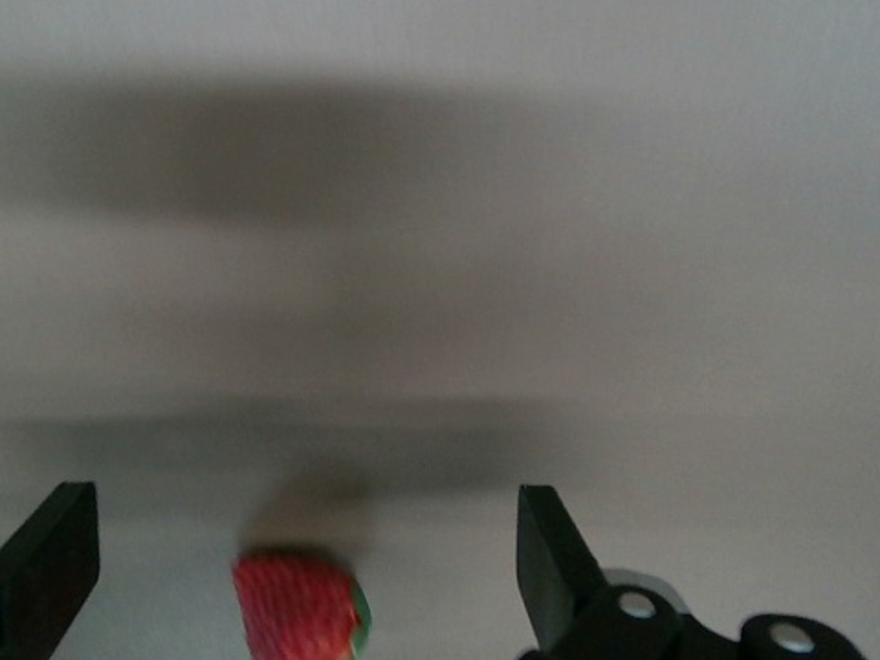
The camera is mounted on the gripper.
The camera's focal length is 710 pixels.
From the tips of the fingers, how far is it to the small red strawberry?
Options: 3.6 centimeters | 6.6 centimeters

3.6 centimeters

